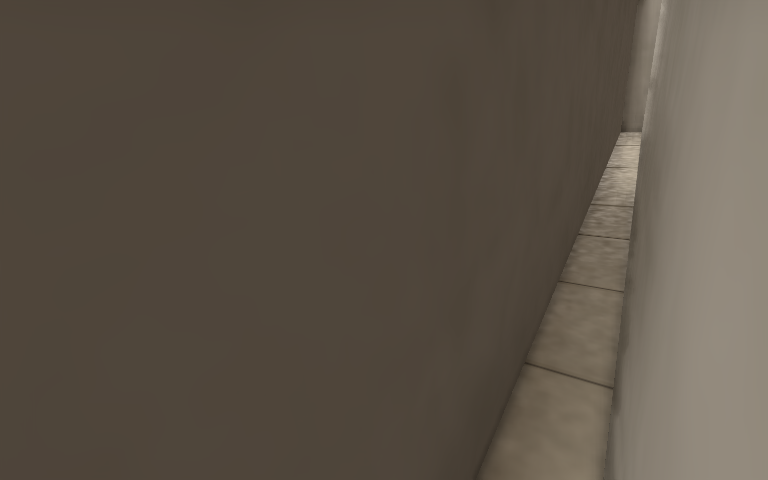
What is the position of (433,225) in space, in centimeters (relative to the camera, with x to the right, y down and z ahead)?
(6.8, -2.0, 50.6)

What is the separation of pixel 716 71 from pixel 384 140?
0.256m

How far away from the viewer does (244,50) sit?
23.8 cm

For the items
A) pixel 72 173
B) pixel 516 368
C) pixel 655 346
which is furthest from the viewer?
pixel 516 368

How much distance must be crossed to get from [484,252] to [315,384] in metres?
0.464

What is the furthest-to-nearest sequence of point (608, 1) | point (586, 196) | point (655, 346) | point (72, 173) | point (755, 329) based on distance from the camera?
1. point (586, 196)
2. point (608, 1)
3. point (655, 346)
4. point (72, 173)
5. point (755, 329)

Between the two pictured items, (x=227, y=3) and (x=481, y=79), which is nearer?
(x=227, y=3)

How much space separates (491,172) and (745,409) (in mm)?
625

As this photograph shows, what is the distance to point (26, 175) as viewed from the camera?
16.0 centimetres

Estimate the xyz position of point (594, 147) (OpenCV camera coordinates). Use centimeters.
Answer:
(130.8, -57.5, 229.1)

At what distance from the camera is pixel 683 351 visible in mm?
178

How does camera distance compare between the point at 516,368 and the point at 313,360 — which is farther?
the point at 516,368

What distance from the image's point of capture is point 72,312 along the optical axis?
0.180 metres

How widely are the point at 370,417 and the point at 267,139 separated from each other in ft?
1.088

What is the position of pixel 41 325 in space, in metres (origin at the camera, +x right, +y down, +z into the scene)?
(-0.158, 0.040, 0.170)

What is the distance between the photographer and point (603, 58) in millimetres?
2075

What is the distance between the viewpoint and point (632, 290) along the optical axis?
0.801 meters

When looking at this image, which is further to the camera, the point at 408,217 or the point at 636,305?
the point at 636,305

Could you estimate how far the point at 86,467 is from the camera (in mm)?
193

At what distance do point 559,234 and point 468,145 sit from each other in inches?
43.73

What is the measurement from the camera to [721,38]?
0.663ft

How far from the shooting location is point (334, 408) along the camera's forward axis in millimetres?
369

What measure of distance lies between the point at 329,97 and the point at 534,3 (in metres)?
0.710
